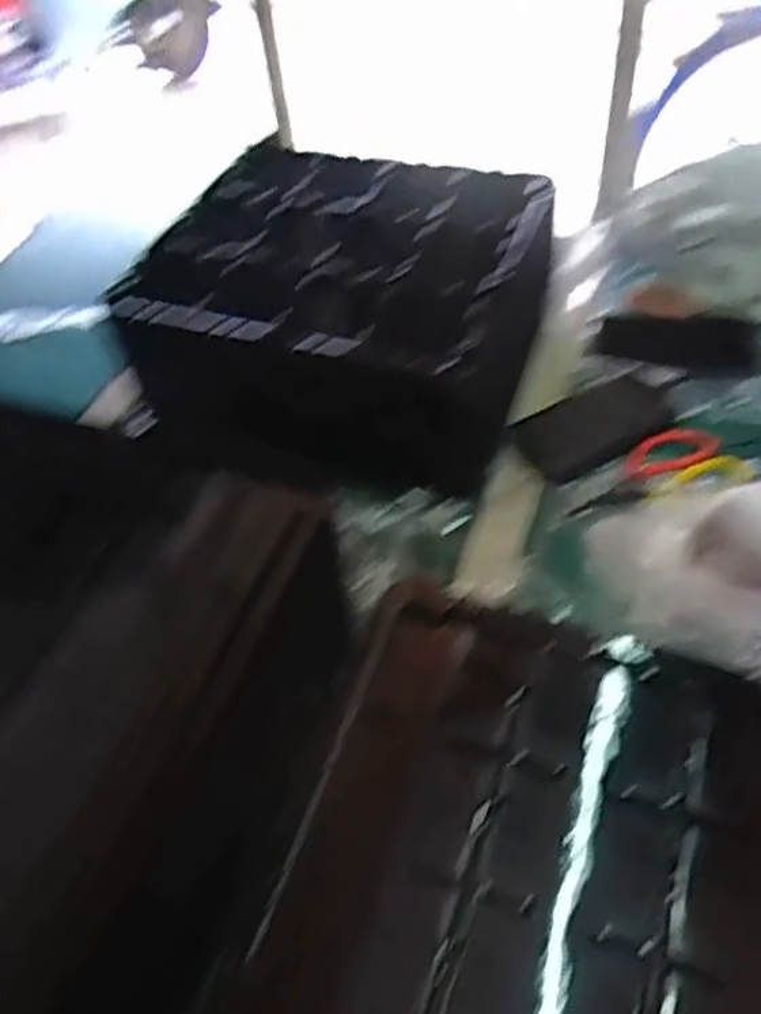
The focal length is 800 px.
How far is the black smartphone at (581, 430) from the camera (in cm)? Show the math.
Edges: (524, 460), (666, 390)
True span across the line of sight ≈ 15.1 cm
Apparent span = √((666 − 524)² + (460 − 390)²) = 158 px
Depth = focal length × true span / apparent span = 800 × 15.1 / 158 = 76.5 cm
